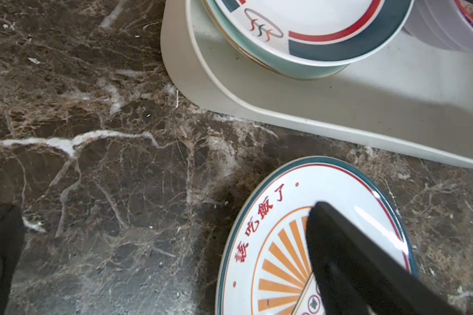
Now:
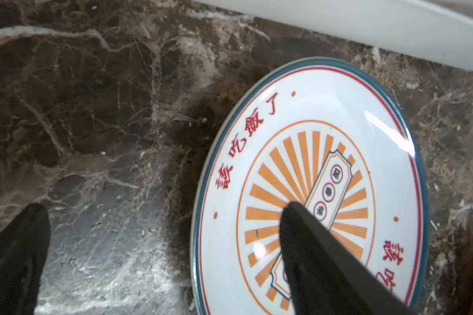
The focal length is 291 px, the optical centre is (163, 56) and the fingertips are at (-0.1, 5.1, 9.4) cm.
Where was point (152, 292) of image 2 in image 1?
out of view
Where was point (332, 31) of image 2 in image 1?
[328, 134]
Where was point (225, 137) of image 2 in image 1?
[242, 219]
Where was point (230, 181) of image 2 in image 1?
[246, 256]
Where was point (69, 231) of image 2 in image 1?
[124, 288]
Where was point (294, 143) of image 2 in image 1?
[298, 225]
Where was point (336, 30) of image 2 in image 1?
[331, 134]
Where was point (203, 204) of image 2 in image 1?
[225, 273]
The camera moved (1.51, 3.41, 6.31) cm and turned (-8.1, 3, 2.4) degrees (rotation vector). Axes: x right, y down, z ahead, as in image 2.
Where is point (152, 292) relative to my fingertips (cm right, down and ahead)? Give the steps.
In image 1: out of view, so can't triangulate
Estimated depth ≈ 14.9 cm
Right of the camera ≈ -0.5 cm
Down from the camera ≈ 11.3 cm
Offset = (right, down, depth) - fingertips = (-0.5, 11.3, 14.9) - (-0.1, 5.1, 9.4) = (-0.4, 6.2, 5.5) cm
Between the fingers? no
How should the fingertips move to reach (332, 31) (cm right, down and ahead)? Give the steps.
In image 1: (328, 134)
Lens distortion: small, but non-square pixels can throw off triangulation
Estimated depth ≈ 18.2 cm
Right of the camera = (x - centre x) · depth / focal length = (332 - 163) · 18.2 / 291 = 10.6 cm
Down from the camera = (y - centre y) · depth / focal length = (31 - 56) · 18.2 / 291 = -1.6 cm
Offset = (right, down, depth) - fingertips = (10.6, -1.6, 18.2) - (-0.1, 5.1, 9.4) = (10.7, -6.7, 8.8) cm
Between the fingers? no
